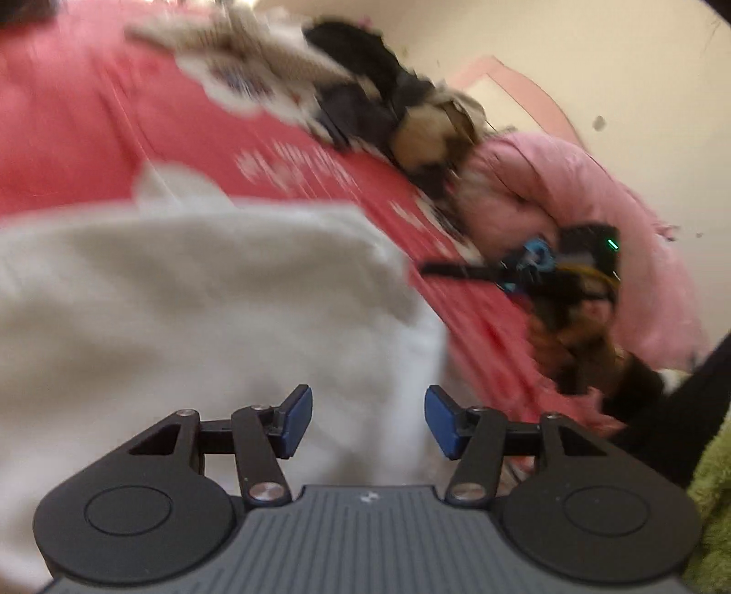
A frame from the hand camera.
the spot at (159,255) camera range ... 0.17 metres
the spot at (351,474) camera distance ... 0.19 metres
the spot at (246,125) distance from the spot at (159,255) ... 0.28 metres
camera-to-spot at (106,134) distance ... 0.20 metres
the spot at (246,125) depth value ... 0.36 metres
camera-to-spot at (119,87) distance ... 0.24 metres
